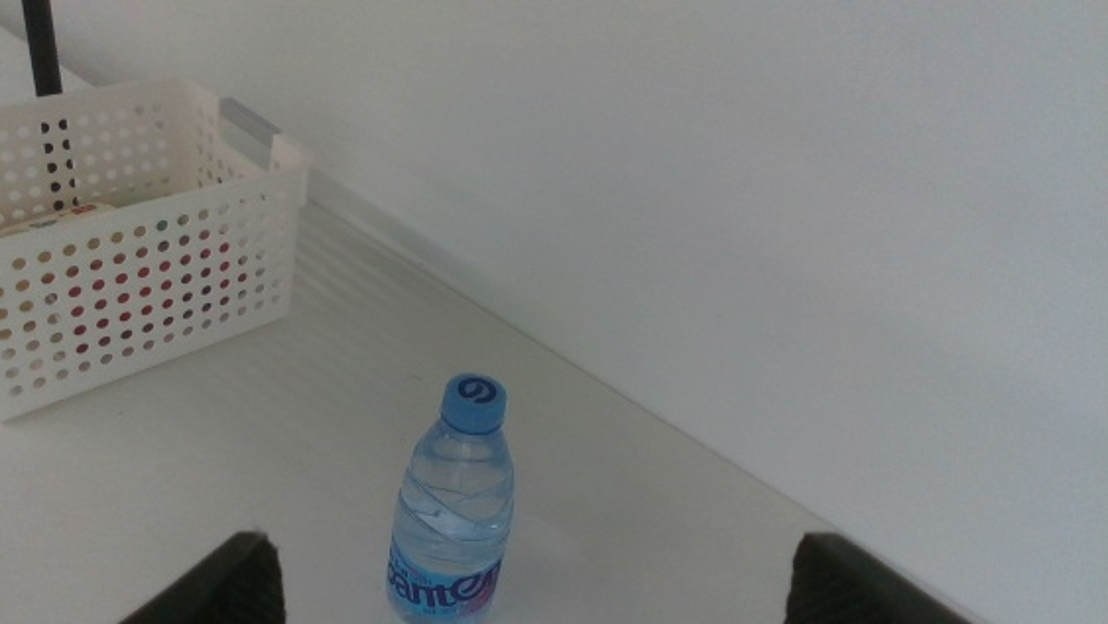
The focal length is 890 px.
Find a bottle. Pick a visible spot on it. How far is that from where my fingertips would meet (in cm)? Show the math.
Where the fingertips would meet: pixel (543, 591), depth: about 11.9 cm
Bottle: pixel (449, 520), depth: about 45.1 cm
Forward = object depth - fingertip depth = 45.1 - 11.9 = 33.2 cm
Right of the fingertips: about -2.9 cm
Down from the fingertips: about 5.3 cm
Straight-line distance = sqrt(forward^2 + right^2 + down^2) = sqrt(33.2^2 + (-2.9)^2 + 5.3^2) = 33.7 cm
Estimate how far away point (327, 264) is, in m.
0.831
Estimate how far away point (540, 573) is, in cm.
57.7
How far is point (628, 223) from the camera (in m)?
0.650
